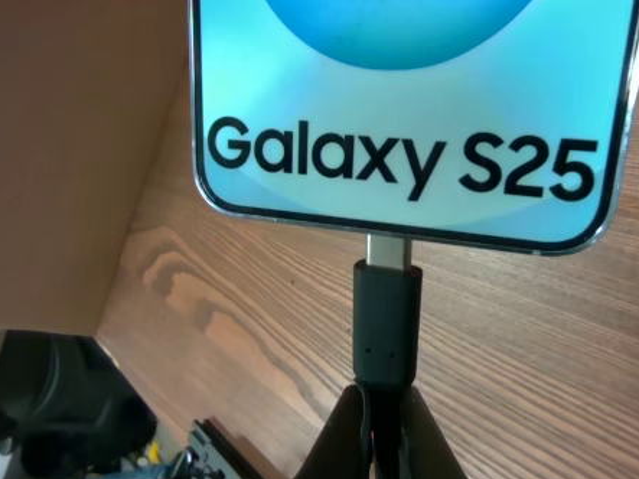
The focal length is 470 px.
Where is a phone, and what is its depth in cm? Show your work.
Position in the image: (414, 100)
Opposite edges: (194, 115), (631, 115)
Span in the image = 631 − 194 = 437 px
Physical span ≈ 6.6 cm
Distance from the camera = focal length × physical span ÷ span in the image = 470 × 6.6 ÷ 437 = 7.1 cm
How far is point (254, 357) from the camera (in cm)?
53.6
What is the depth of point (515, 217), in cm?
6.7
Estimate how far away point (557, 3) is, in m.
0.06
